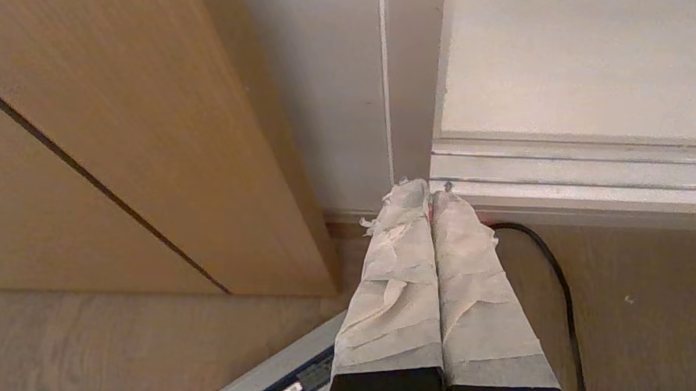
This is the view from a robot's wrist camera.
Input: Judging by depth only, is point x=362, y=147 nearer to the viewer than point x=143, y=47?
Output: no
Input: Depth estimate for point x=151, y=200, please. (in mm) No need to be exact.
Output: about 446 millimeters
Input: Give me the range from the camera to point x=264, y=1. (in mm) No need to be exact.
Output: about 384 millimeters
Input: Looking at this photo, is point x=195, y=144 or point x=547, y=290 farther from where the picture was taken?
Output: point x=547, y=290
